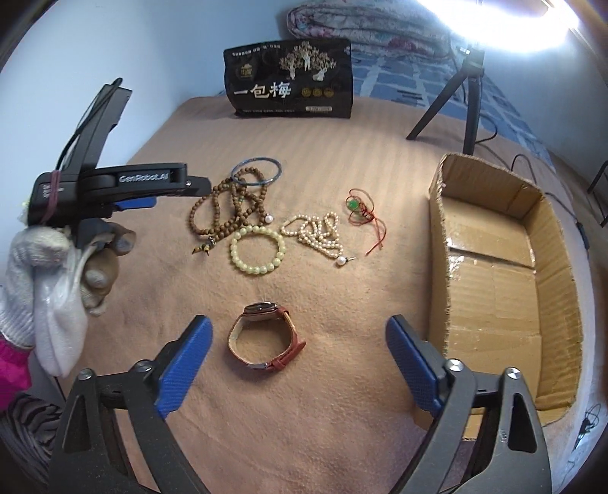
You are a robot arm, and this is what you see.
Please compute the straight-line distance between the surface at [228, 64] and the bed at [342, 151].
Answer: 11.2in.
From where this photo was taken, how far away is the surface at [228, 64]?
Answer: 12.6in.
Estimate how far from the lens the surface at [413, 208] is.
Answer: 9.7in.
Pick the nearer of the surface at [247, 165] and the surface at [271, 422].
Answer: The surface at [271, 422].
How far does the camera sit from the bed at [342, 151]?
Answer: 12.4in.
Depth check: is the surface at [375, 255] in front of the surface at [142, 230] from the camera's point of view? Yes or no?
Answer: Yes.
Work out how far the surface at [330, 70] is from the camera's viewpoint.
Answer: 11.8in.
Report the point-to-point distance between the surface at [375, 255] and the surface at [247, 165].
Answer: 8.8in.
